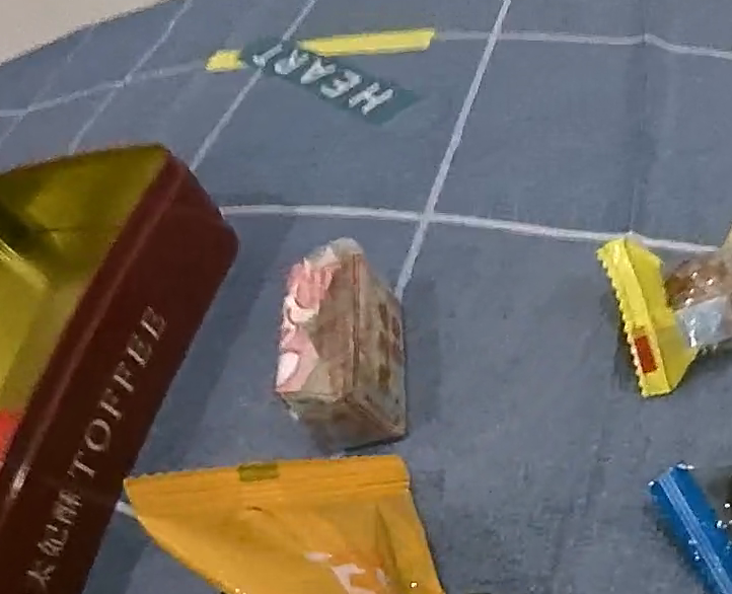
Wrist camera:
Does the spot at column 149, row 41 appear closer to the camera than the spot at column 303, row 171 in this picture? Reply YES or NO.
NO.
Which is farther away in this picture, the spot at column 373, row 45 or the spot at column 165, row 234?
The spot at column 373, row 45.
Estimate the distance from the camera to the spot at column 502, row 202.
210 mm.
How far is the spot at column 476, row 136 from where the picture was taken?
235 mm.
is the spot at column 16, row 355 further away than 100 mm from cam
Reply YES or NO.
YES.
